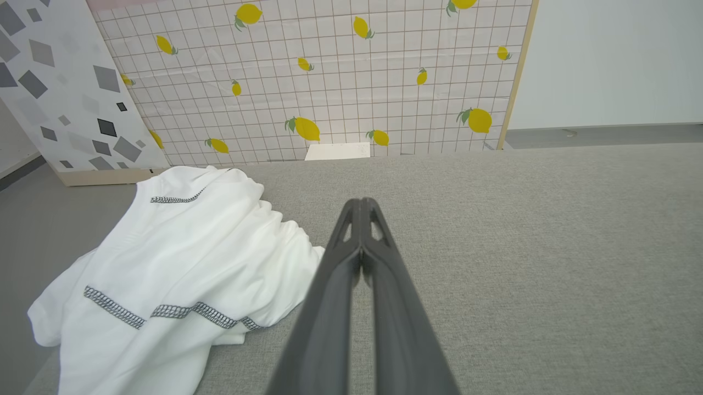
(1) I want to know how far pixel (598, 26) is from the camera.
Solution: 85.6 cm
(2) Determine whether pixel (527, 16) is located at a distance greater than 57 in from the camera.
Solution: no
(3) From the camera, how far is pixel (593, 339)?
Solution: 19.1 cm
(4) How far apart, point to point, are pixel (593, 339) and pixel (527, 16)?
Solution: 84.5 cm
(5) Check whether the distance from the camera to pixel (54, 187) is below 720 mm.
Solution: no
